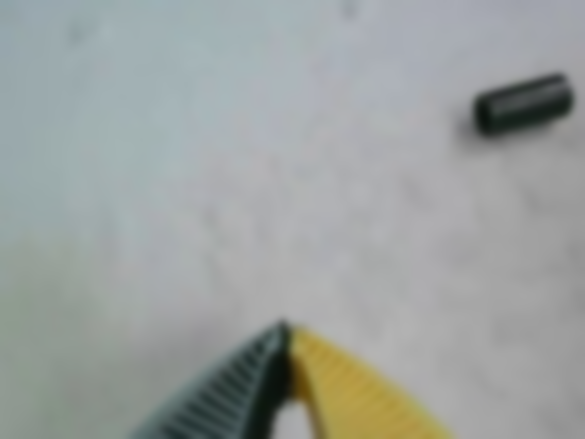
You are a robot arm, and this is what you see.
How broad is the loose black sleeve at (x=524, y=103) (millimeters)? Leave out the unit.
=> 18
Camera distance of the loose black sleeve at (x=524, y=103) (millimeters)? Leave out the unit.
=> 188
